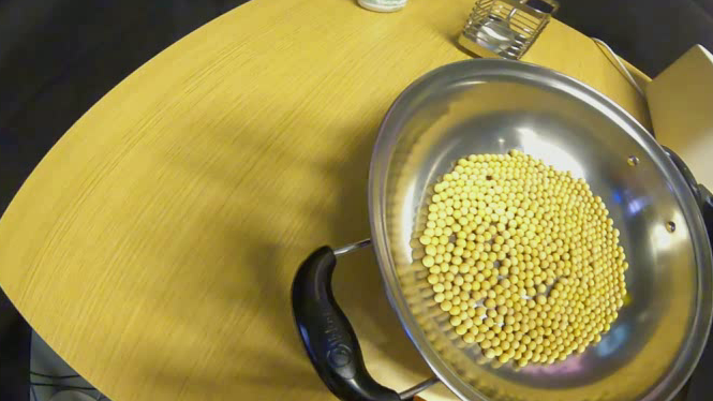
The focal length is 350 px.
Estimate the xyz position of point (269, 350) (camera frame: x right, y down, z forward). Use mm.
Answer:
(-52, 95, 174)

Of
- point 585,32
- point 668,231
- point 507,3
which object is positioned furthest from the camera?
point 585,32

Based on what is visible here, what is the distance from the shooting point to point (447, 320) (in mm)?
194

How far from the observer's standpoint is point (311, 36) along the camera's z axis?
0.33 metres

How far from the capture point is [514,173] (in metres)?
0.26

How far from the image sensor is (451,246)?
219 millimetres

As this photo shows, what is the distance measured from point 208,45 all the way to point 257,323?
308 millimetres

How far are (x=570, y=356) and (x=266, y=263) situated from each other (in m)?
0.22

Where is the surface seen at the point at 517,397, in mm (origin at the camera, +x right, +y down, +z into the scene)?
(91, 127, 151)

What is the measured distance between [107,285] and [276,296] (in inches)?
4.74

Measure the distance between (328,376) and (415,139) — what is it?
0.561ft

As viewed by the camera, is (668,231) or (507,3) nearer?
(668,231)

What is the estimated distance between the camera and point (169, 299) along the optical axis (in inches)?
7.12

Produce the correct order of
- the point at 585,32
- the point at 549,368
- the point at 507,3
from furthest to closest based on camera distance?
the point at 585,32 → the point at 507,3 → the point at 549,368

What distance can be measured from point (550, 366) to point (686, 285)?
0.14 metres

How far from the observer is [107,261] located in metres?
0.19

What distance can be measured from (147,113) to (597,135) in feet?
1.27

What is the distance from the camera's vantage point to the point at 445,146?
24.7cm

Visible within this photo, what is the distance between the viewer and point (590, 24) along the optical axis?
0.50 m

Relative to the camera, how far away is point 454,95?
23.2cm

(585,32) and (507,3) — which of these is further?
(585,32)

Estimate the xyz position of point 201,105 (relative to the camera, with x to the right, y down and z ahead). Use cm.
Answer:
(-13.1, -9.3, 25.8)
